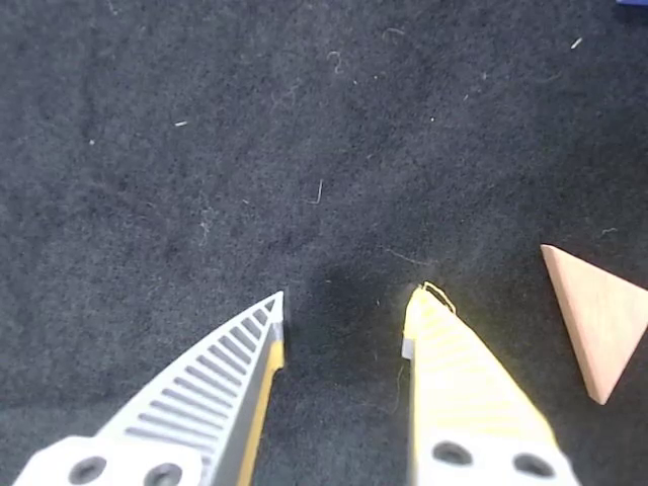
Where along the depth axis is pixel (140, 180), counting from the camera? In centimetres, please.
14 cm from the camera.

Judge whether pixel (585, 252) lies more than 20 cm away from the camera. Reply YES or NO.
NO

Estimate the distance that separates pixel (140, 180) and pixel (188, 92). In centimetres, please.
I'd say 3 cm.

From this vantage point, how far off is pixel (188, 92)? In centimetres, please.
Close to 14 cm.

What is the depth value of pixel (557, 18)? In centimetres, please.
It's 13 cm away.

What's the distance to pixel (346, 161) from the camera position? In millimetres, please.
Its depth is about 139 mm.

